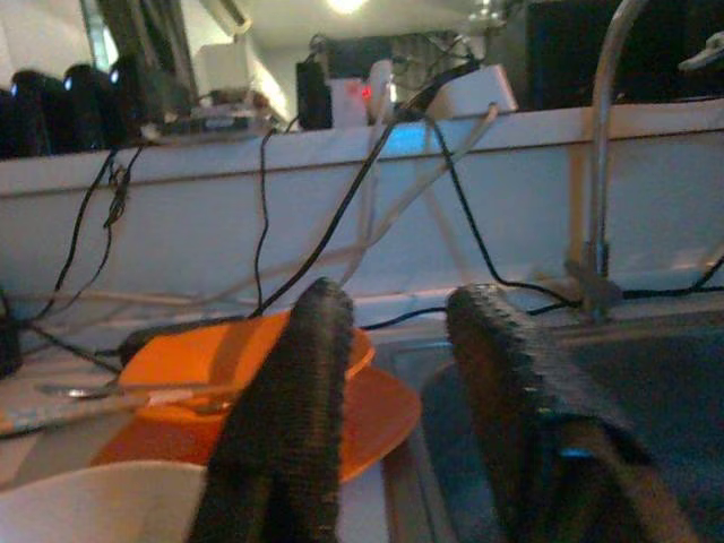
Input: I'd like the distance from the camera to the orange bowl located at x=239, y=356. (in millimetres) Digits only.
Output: 404
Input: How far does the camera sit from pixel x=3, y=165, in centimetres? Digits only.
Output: 48.7
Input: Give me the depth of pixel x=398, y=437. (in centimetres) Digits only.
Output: 29.4
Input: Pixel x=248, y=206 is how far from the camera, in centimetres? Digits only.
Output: 51.0
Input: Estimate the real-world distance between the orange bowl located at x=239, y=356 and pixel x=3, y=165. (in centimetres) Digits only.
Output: 34.4
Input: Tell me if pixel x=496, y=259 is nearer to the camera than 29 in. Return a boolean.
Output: True
